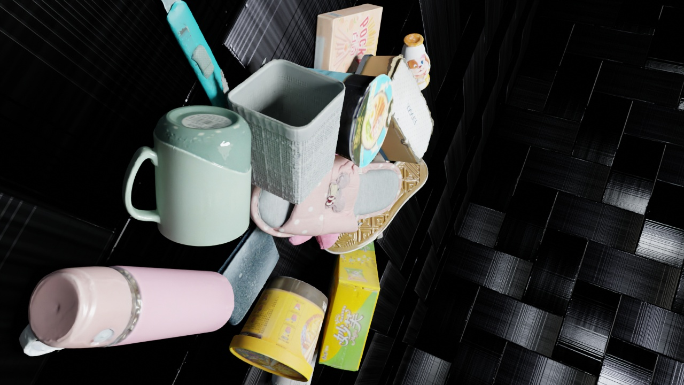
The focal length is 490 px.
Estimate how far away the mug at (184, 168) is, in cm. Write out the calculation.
Opposite edges: (187, 106), (187, 245)
Actual size parallel to the image plane ≈ 12.4 cm
Apparent size = 245 − 106 = 139 px
Distance from the camera = focal length × actual size ÷ apparent size = 490 × 12.4 ÷ 139 = 43.7 cm
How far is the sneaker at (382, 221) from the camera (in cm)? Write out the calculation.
Opposite edges: (420, 162), (347, 253)
Actual size parallel to the image plane ≈ 20.8 cm
Apparent size = √((420 − 347)² + (253 − 162)²) = 117 px
Distance from the camera = focal length × actual size ÷ apparent size = 490 × 20.8 ÷ 117 = 87.1 cm
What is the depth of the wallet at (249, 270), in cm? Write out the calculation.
Opposite edges: (275, 244), (229, 320)
Actual size parallel to the image plane ≈ 11.6 cm
Apparent size = √((275 − 229)² + (320 − 244)²) = 89 px
Distance from the camera = focal length × actual size ÷ apparent size = 490 × 11.6 ÷ 89 = 63.9 cm
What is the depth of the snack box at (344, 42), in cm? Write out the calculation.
Opposite edges: (315, 37), (378, 37)
Actual size parallel to the image plane ≈ 8.8 cm
Apparent size = 378 − 315 = 63 px
Distance from the camera = focal length × actual size ÷ apparent size = 490 × 8.8 ÷ 63 = 68.4 cm
